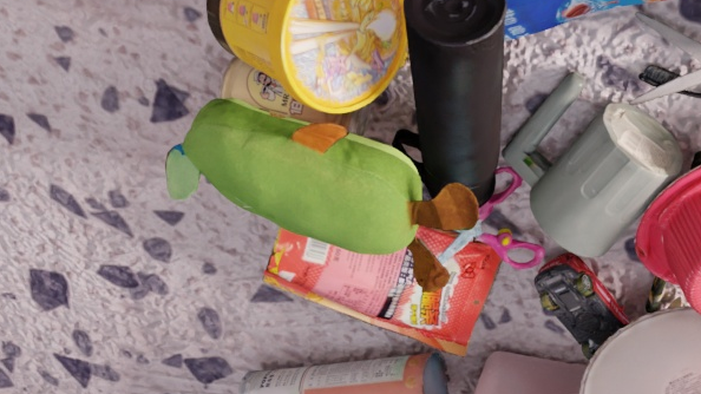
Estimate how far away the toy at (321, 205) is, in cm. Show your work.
Edge pixels: (191, 124), (473, 227)
Real size ≈ 23.7 cm
Size in pixels = sqrt((473 - 191)^2 + (227 - 124)^2) = 300 px
Focal length ≈ 1080 px
Distance = focal length * real size / size in pixels = 1080 * 23.7 / 300 = 85.3 cm
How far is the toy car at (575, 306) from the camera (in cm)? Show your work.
Edge pixels: (544, 263), (609, 337)
Real size ≈ 9.0 cm
Size in pixels = sqrt((609 - 544)^2 + (337 - 263)^2) = 98 px
Distance = focal length * real size / size in pixels = 1080 * 9.0 / 98 = 99.2 cm
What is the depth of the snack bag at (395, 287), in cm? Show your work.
Edge pixels: (278, 230), (484, 306)
Real size ≈ 20.3 cm
Size in pixels = sqrt((484 - 278)^2 + (306 - 230)^2) = 220 px
Distance = focal length * real size / size in pixels = 1080 * 20.3 / 220 = 99.7 cm
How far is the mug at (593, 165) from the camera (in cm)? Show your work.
Edge pixels: (646, 112), (544, 234)
Real size ≈ 12.9 cm
Size in pixels = sqrt((646 - 544)^2 + (234 - 112)^2) = 159 px
Distance = focal length * real size / size in pixels = 1080 * 12.9 / 159 = 87.6 cm
